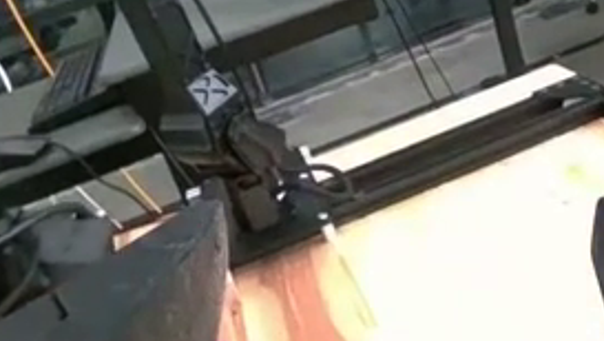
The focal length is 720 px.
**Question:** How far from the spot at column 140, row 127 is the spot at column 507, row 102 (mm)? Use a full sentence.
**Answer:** The vector from the spot at column 507, row 102 to the spot at column 140, row 127 has a length of 535 millimetres.

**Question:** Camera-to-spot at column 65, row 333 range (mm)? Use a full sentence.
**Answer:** The distance from the camera to the spot at column 65, row 333 is 68 millimetres.

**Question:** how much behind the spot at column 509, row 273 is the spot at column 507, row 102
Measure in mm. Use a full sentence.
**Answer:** The spot at column 507, row 102 is more remote from the camera than the spot at column 509, row 273 by 269 millimetres.

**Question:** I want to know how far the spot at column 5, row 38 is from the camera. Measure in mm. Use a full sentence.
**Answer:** From the viewpoint of this photo, the spot at column 5, row 38 is 3475 millimetres away.

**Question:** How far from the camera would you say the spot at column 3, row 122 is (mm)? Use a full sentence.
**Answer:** As far as I can tell, the spot at column 3, row 122 is 1263 millimetres from the camera.

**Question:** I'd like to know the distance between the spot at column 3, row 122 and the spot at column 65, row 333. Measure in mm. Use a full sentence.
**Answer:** The straight-line distance between the spot at column 3, row 122 and the spot at column 65, row 333 is 1295 millimetres.

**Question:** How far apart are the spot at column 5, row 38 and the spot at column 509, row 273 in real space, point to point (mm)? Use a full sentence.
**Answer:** distance from the spot at column 5, row 38 to the spot at column 509, row 273 is roughly 3392 millimetres

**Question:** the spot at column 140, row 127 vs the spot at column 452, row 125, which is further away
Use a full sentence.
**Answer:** Between the spot at column 140, row 127 and the spot at column 452, row 125, the object deeper in the scene is the spot at column 140, row 127.

